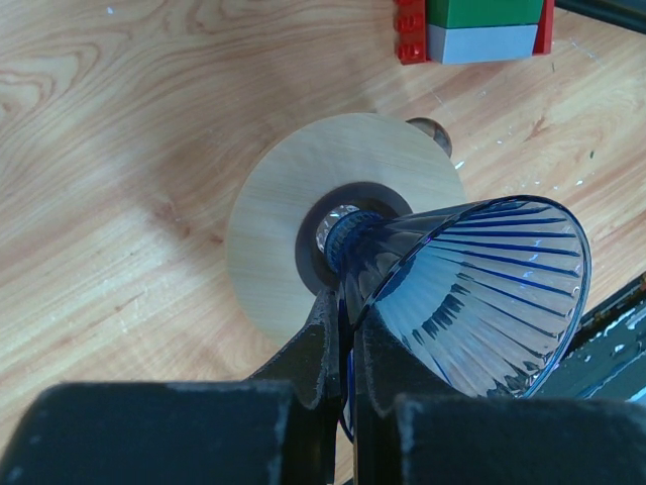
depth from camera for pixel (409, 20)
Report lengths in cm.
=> Approximately 26.5 cm
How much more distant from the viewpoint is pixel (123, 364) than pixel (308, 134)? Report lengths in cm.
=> Approximately 12.1 cm
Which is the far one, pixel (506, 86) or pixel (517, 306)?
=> Pixel (506, 86)
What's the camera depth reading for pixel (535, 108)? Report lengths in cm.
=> Approximately 33.1 cm
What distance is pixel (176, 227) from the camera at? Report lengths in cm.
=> Approximately 28.5 cm
